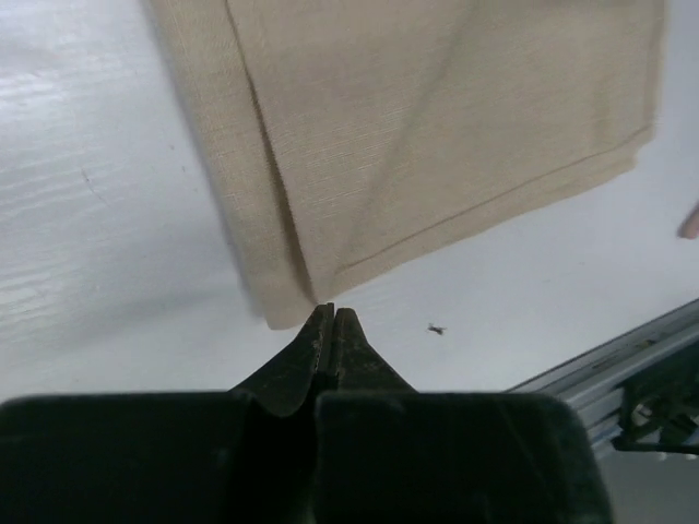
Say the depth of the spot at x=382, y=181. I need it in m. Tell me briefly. Looks like 0.198 metres.
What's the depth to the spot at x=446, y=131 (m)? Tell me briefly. Somewhere near 0.205 metres.
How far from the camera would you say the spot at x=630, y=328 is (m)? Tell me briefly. Roughly 0.334 metres from the viewpoint.
